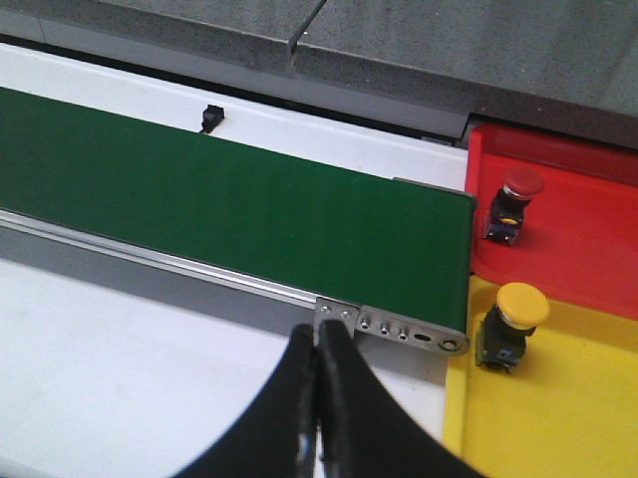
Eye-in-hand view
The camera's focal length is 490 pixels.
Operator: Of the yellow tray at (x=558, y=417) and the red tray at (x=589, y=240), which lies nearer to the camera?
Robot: yellow tray
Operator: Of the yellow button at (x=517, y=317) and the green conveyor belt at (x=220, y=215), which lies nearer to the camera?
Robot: yellow button
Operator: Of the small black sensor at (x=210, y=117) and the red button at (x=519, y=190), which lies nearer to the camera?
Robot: red button
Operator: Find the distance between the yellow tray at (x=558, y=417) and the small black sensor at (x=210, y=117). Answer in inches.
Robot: 18.9
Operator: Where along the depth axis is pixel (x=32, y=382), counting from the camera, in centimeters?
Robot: 37.3
